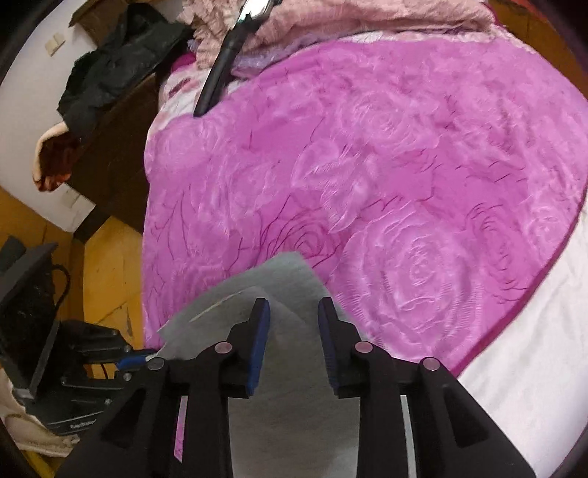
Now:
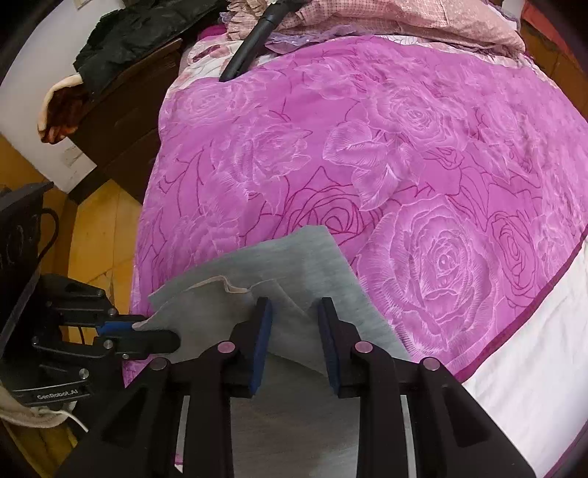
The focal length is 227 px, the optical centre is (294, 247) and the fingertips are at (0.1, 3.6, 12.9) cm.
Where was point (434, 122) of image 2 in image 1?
[402, 124]
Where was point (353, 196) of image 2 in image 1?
[322, 220]
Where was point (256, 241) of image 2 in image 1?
[238, 273]
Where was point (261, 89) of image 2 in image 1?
[230, 123]
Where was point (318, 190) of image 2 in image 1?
[290, 218]
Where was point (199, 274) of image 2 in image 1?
[196, 307]
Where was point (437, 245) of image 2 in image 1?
[410, 254]
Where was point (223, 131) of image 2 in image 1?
[200, 172]
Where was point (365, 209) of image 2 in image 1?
[335, 230]
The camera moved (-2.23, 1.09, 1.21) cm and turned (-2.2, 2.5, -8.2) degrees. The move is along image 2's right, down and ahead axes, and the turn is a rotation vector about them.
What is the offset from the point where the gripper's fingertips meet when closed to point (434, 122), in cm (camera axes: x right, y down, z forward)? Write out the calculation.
Same point in image 1: (402, 124)
Lens distortion: too large to triangulate
Depth by eye ≈ 15.6 cm
Right of the camera ≈ 13.0 cm
Down from the camera ≈ -11.5 cm
From the fingertips = (right, down, depth) - fingertips = (13.0, -11.5, 15.6) - (0.1, 3.6, 12.9) = (12.9, -15.1, 2.7) cm
Between the fingers? no
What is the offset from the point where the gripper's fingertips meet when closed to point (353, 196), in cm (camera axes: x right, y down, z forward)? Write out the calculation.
Same point in image 1: (322, 220)
Lens distortion: small
Corrected for the turn = (322, 220) rotated by (2.2, -2.5, 8.2) degrees = (316, 215)
Disparity in x = 316 - 353 = -37 px
Pixels from centre = 316 - 294 = 22 px
Depth = (focal length * move right - pixels from centre * move ahead) / disparity = (227 * (-2.23) - 22 * 1.21) / (-37) = (-506.21 - 26.62) / (-37) = -532.83 / (-37) = 14.4 cm
Right of the camera ≈ 3.9 cm
Down from the camera ≈ -3.3 cm
From the fingertips = (right, down, depth) - fingertips = (3.9, -3.3, 14.4) - (0.1, 3.6, 12.9) = (3.8, -6.9, 1.5) cm
Between the fingers? no
